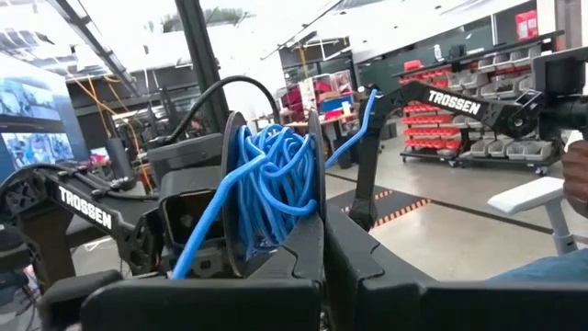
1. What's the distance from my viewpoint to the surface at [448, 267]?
Seen from the camera, the surface at [448, 267] lies at a depth of 1.854 metres.
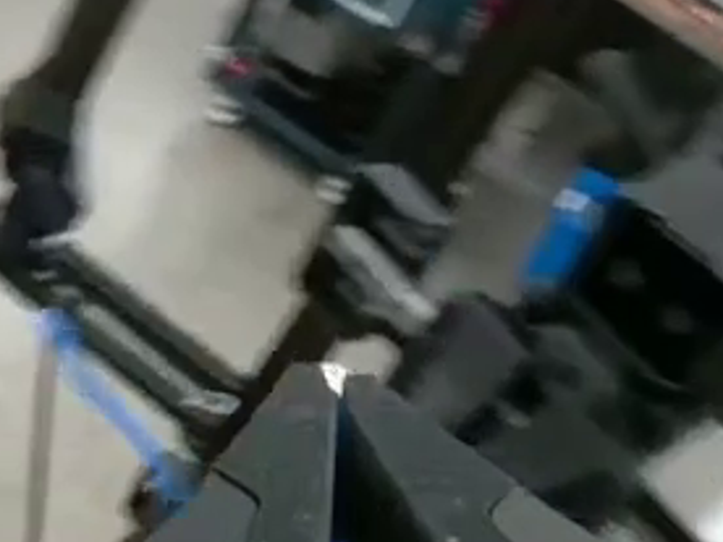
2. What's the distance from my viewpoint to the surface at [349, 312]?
Seen from the camera, the surface at [349, 312] lies at a depth of 0.267 metres.
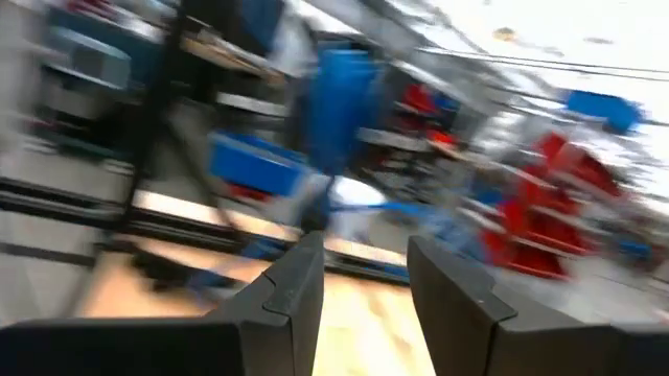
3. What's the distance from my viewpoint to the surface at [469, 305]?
Seen from the camera, the surface at [469, 305] lies at a depth of 0.067 metres.
